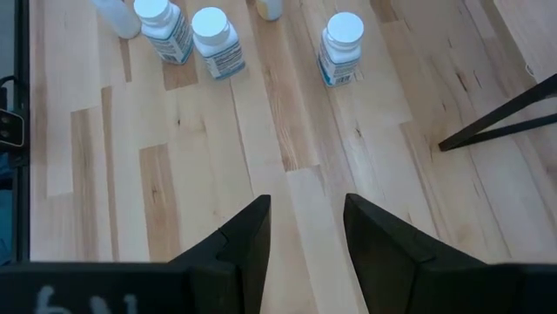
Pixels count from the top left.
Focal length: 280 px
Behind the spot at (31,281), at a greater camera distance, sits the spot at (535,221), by 29.0 centimetres.
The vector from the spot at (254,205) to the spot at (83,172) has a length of 35.7 centimetres.
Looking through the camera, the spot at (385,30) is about 39.3 centimetres away.
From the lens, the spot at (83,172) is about 35.5 centimetres away.
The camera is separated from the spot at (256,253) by 7.5 centimetres.
